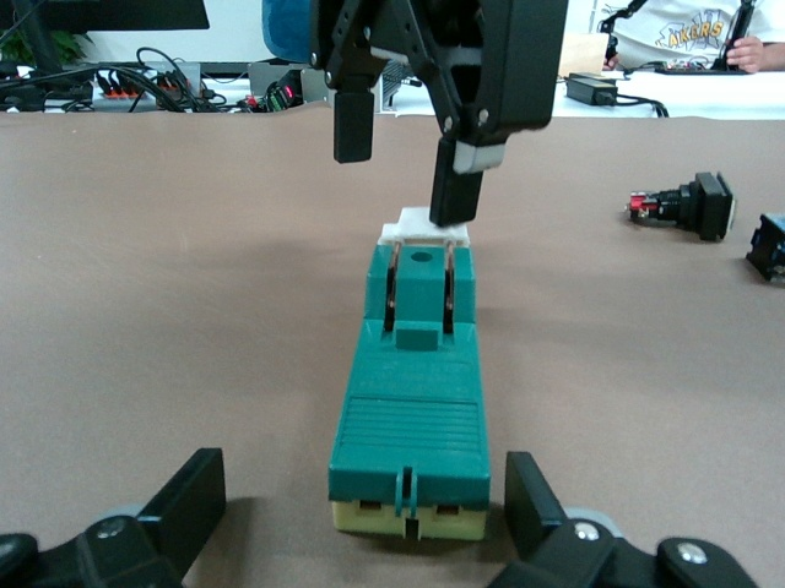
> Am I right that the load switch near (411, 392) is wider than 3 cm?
Yes.
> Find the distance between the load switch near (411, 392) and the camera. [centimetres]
14.4 cm.
